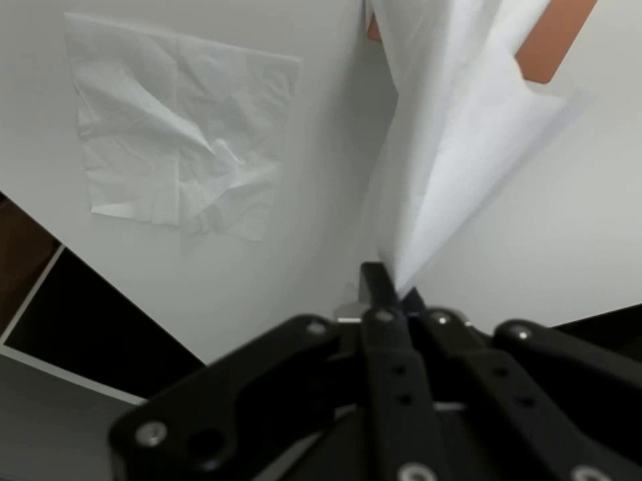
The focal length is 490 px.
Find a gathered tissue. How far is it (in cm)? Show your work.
Pixel: (185, 95)
Edges: (78, 113), (282, 150)
Size in the image = √((282 - 78)² + (150 - 113)²) = 207 px
Physical size ≈ 20.4 cm
Depth = focal length · physical size / size in the image = 490 · 20.4 / 207 = 48.3 cm
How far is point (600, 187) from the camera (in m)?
0.490
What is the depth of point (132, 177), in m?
0.530
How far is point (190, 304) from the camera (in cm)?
67.1
